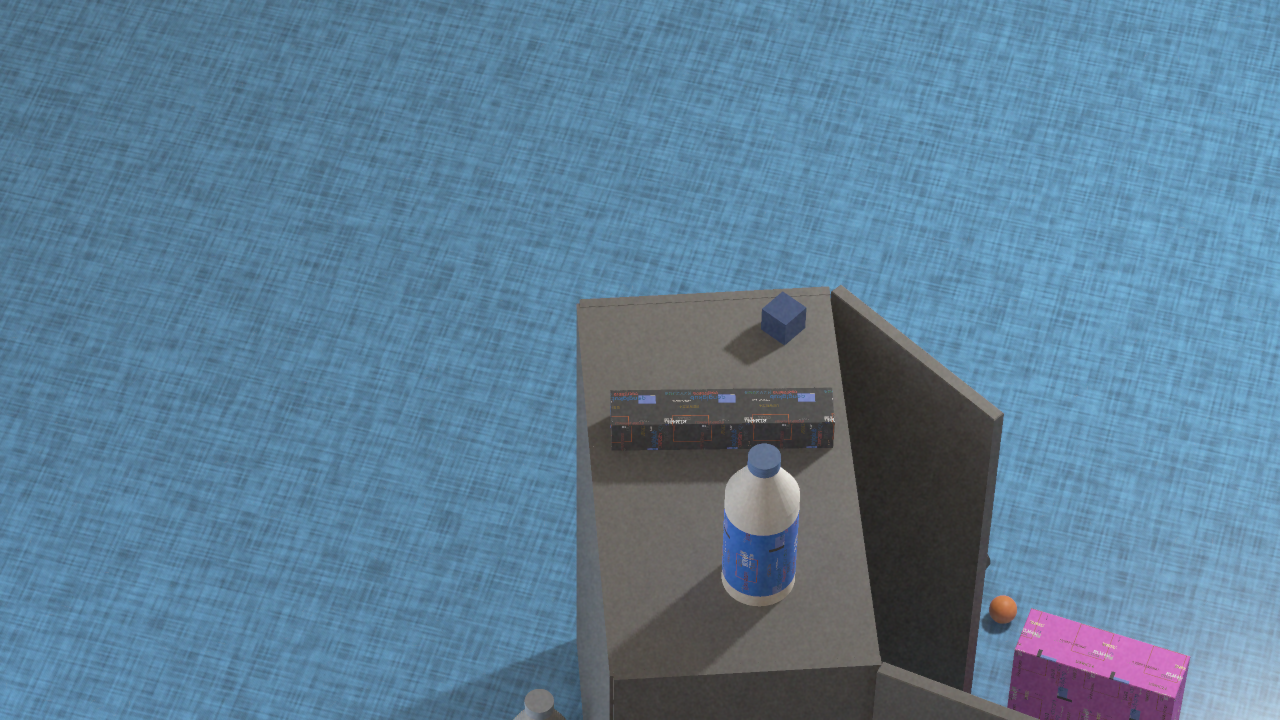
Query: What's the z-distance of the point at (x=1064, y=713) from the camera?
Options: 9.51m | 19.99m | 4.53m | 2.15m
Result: 4.53m
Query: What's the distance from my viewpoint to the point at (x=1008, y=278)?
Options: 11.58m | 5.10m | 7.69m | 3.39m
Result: 5.10m
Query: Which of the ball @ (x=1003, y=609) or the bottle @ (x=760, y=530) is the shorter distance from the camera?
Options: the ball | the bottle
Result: the bottle
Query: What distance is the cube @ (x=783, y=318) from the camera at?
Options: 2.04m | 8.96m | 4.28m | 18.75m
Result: 4.28m
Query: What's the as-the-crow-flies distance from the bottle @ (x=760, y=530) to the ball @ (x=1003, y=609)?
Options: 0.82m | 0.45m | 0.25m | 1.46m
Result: 0.82m
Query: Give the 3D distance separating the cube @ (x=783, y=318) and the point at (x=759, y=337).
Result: 0.04m.
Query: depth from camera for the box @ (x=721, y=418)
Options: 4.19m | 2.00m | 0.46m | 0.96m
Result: 4.19m
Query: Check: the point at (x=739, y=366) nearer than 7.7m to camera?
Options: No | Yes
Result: Yes
